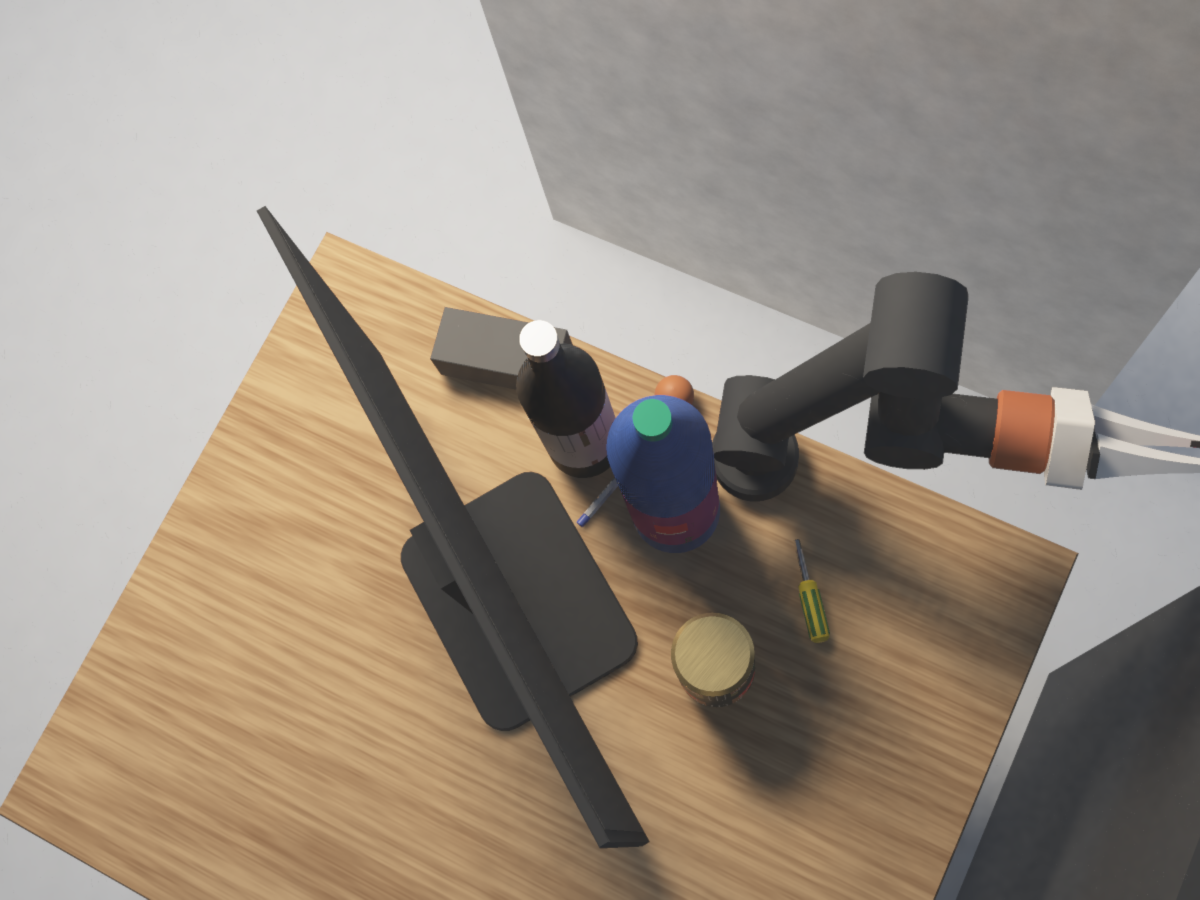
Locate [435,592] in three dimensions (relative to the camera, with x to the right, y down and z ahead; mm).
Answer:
(-163, 141, 1356)

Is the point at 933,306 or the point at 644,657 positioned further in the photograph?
the point at 644,657

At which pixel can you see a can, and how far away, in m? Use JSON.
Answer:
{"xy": [714, 659], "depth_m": 1.208}

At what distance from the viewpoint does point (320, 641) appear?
136.6 centimetres

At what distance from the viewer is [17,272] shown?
2.290 metres

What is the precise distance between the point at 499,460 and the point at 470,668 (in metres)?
0.213

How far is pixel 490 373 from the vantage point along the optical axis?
1.380 metres

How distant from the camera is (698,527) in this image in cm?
127.5

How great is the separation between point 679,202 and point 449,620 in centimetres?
80.3

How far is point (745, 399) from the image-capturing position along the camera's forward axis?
4.000 ft

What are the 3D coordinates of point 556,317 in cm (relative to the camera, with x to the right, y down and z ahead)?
(-6.8, -20.9, 215.8)

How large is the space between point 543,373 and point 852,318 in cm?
96.9

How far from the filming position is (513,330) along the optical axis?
54.29 inches

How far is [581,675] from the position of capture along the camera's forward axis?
1.318 metres

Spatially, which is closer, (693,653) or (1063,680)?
(693,653)

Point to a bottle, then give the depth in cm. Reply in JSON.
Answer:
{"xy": [666, 472], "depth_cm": 110.8}

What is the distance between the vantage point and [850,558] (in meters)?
1.329

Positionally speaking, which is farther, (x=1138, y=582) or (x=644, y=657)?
(x=1138, y=582)

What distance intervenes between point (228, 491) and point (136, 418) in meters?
0.855
